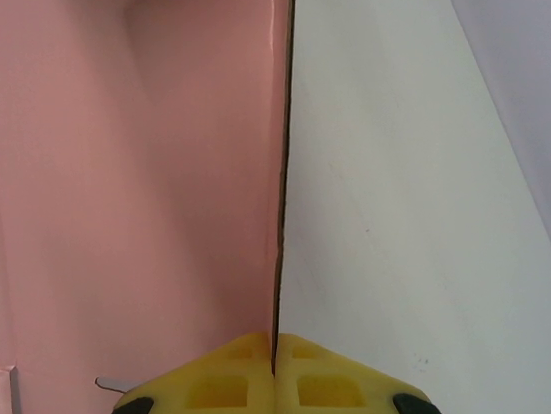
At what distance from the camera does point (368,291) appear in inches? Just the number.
10.7
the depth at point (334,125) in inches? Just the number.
11.1
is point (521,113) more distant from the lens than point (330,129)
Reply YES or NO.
YES
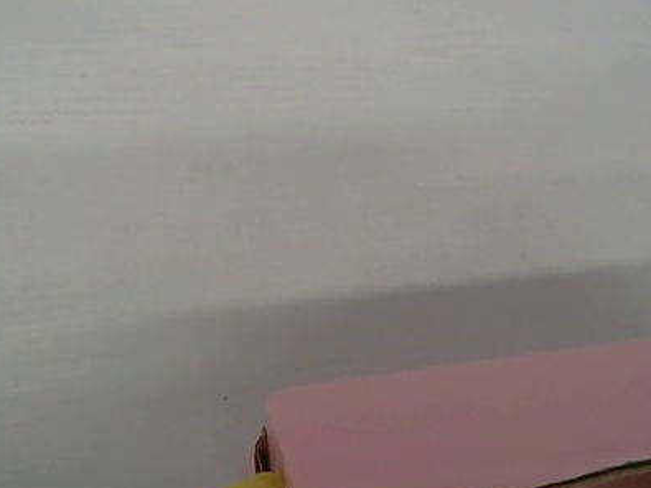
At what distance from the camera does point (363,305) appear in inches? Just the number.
8.8
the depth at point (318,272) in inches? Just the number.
9.0
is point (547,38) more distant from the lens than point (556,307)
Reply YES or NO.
YES
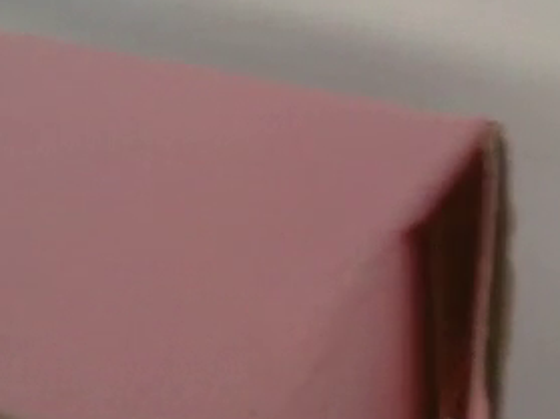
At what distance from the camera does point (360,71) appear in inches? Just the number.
11.2
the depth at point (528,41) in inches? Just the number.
11.0
